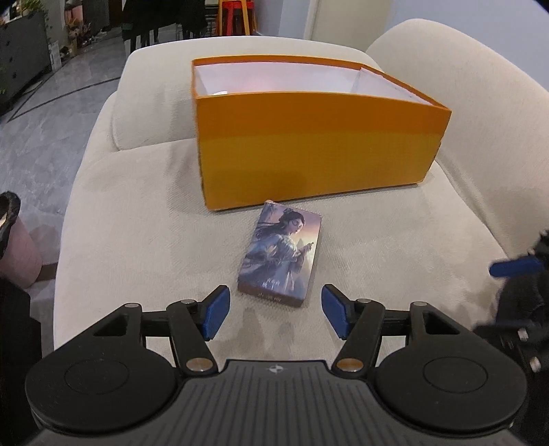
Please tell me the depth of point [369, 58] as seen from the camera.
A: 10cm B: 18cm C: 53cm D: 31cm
C
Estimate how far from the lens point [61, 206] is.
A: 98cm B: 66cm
B
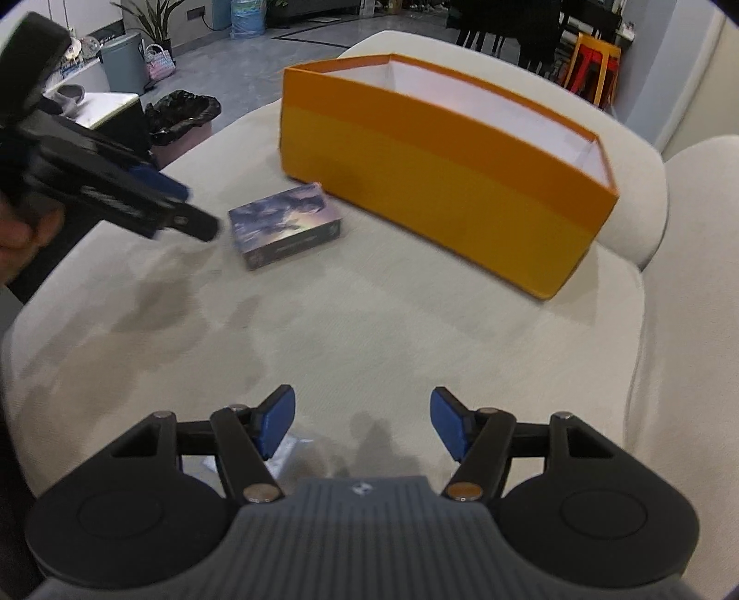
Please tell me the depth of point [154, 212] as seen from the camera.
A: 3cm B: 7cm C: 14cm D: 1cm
C
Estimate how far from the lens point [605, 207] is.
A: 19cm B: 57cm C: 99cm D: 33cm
A
